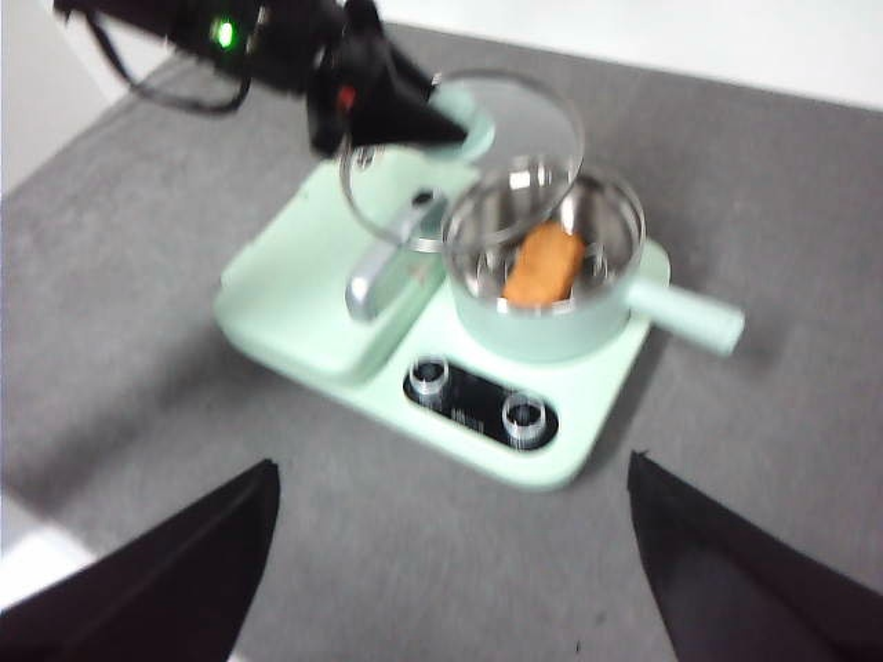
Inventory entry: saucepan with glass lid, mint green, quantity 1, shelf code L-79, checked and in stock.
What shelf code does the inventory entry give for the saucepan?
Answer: The shelf code is L-79.
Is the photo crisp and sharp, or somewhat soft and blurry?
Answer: The photo is somewhat soft and blurry.
please estimate depth for the potato located at [542, 264]
(in mm) Reply in plain English.
Answer: From the lens, the potato located at [542, 264] is about 464 millimetres away.
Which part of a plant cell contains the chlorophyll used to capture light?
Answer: The chloroplast
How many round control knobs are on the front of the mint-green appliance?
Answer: There are two round control knobs.
Give me the width of the potato located at [542, 264], please. (in mm) Reply in plain English.
Answer: A grasp on the potato located at [542, 264] requires a jaw opening of about 46 millimetres.
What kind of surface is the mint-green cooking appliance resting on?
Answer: A plain dark grey surface
